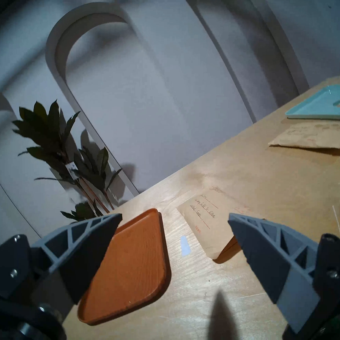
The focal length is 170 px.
> Does the orange tray at (131, 267) lie beyond 2ft of the camera? (Y/N)
N.
> How far into the scene is pixel (113, 286), counting from the camera? I need it in feet. Leave out the unit.
0.8
> Work out whether pixel (71, 30) or the plain envelope at (210, 218) is the more distant one.
pixel (71, 30)
